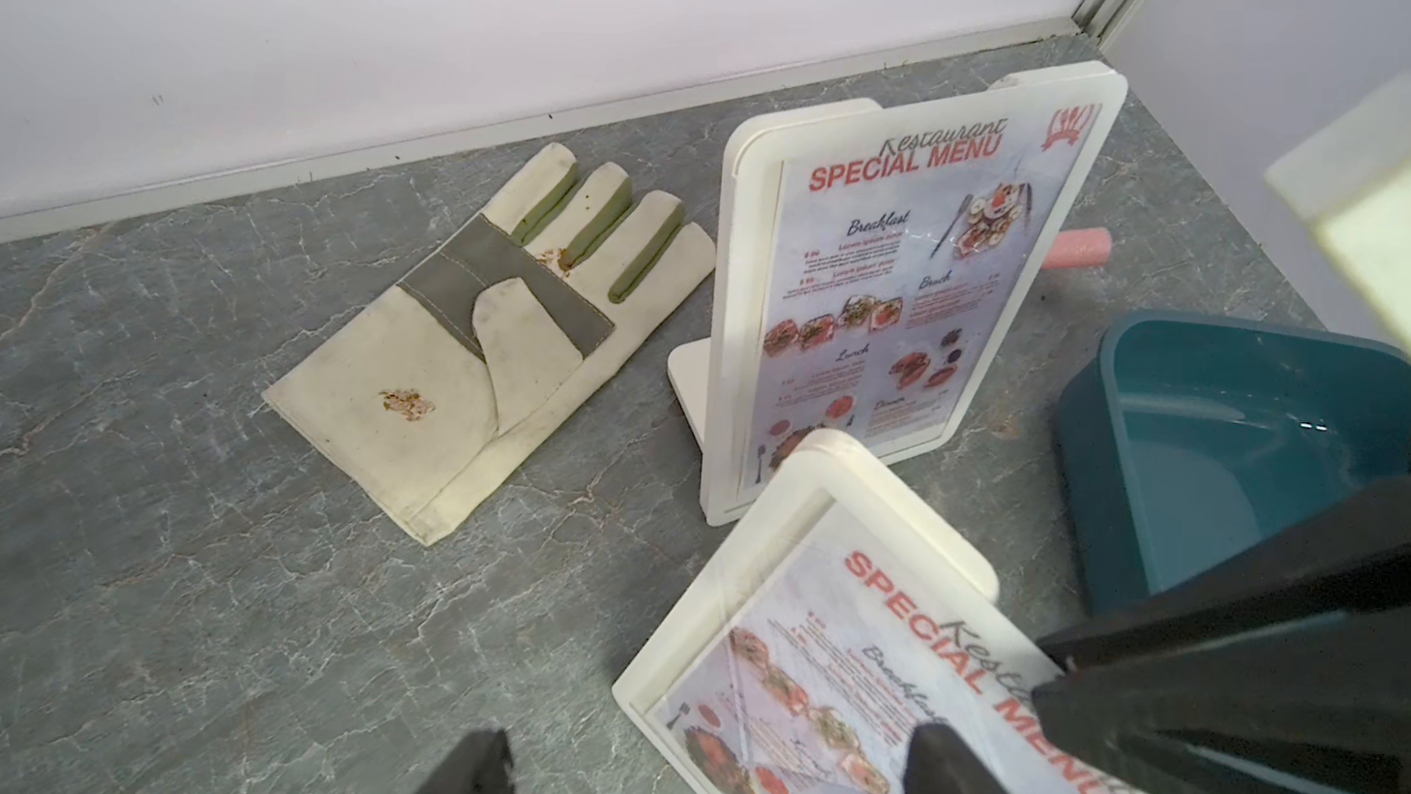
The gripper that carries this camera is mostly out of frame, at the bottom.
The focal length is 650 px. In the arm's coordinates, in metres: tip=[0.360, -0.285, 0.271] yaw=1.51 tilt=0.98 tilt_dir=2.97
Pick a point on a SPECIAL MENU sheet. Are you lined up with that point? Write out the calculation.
SPECIAL MENU sheet: at (843, 698)
Where the gripper would land if it went straight down: (612, 776)
Error right in the image ≈ 0.057 m
Error up in the image ≈ 0.017 m
Image right, in the arm's axes = (cos(yaw), sin(yaw)) = (cos(1.51), sin(1.51)) = (0.061, 0.998)
Image up, in the arm's axes = (-sin(yaw), cos(yaw)) = (-0.998, 0.061)
Move = error right × image right + error up × image up = 0.057 × (0.061, 0.998) + 0.017 × (-0.998, 0.061) = (-0.013, 0.058) m
Goal = tip + move = (0.360, -0.285) + (-0.013, 0.058) = (0.347, -0.227) m
Length of the move = √((-0.013)² + 0.058²) = 0.059 m
Lined up (within 0.02 m)? 0.059 ≥ 0.02, so no
